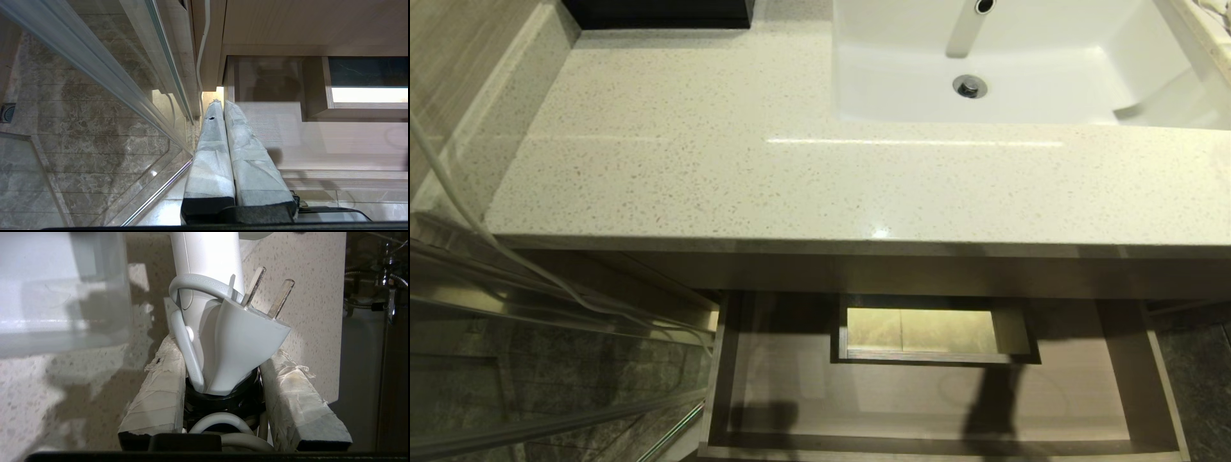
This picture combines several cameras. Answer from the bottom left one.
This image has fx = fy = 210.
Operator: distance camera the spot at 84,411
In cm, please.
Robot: 16.3 cm
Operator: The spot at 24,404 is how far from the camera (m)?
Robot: 0.146 m
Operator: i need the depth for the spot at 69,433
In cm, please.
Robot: 16.0 cm
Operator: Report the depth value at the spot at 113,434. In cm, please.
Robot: 17.5 cm
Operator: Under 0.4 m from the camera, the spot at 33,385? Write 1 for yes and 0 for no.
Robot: 1
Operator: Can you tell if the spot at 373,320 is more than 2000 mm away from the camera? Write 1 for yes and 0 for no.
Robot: 0
